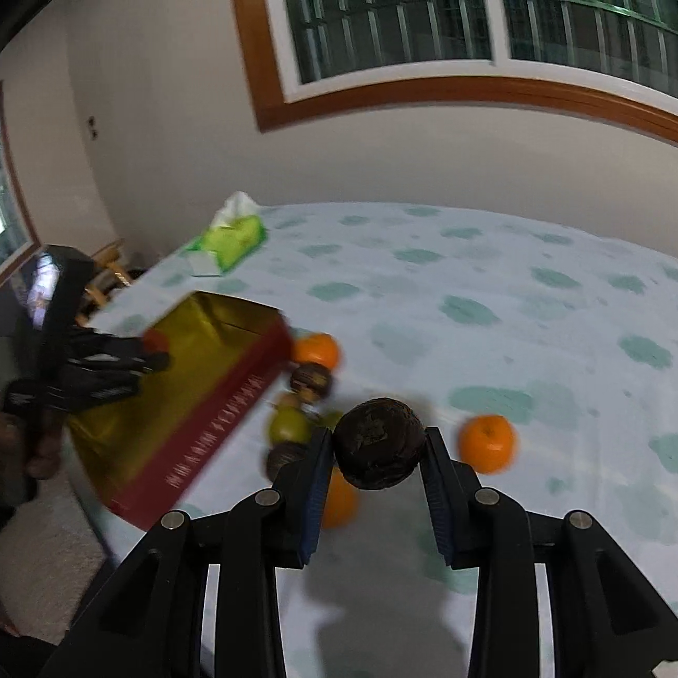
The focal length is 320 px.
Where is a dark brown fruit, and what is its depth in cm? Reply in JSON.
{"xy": [378, 438], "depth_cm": 11.1}
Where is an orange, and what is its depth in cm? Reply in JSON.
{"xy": [488, 441], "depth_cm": 18.7}
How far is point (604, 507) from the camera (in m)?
0.161
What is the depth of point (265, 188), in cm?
99.7
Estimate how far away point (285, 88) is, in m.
0.766
